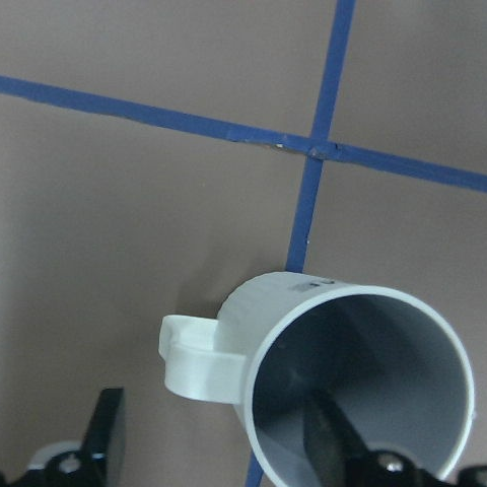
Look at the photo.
Am I, at my fingertips, closer than 18 cm to the cup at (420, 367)? Return a boolean. Answer: True
